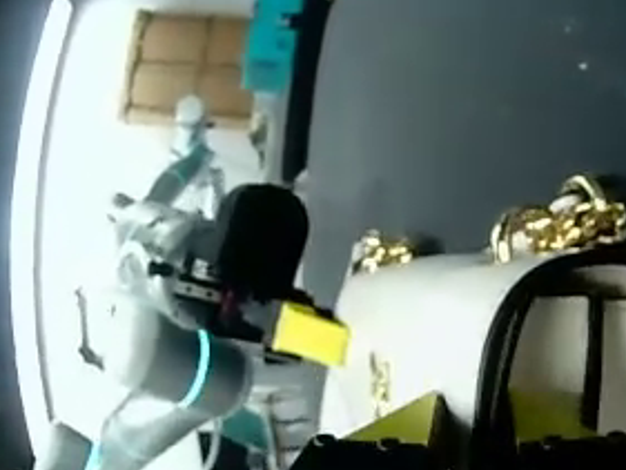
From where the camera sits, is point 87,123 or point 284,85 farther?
point 87,123

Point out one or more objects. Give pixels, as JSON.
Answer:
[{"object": "gold chain", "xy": [546, 221]}]

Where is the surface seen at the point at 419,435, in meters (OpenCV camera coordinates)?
(0.020, 0.041, 0.089)

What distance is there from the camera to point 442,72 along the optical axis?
0.848 ft

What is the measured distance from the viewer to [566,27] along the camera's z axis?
143 millimetres

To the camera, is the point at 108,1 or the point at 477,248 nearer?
the point at 477,248

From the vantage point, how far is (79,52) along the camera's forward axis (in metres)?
3.108

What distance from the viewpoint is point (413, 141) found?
30.2 cm

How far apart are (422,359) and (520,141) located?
9.9cm

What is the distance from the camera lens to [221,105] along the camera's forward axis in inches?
123.49

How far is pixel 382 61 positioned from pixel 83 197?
10.504ft

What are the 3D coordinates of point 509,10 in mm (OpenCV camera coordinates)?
(84, -104, 185)

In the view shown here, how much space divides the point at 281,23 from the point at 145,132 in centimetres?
204.0

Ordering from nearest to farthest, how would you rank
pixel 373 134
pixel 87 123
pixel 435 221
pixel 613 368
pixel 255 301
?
pixel 613 368
pixel 435 221
pixel 255 301
pixel 373 134
pixel 87 123

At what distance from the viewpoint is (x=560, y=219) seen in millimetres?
117

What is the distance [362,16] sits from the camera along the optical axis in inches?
19.88

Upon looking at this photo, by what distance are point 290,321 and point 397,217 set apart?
0.374ft

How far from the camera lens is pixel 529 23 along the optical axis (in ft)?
0.554
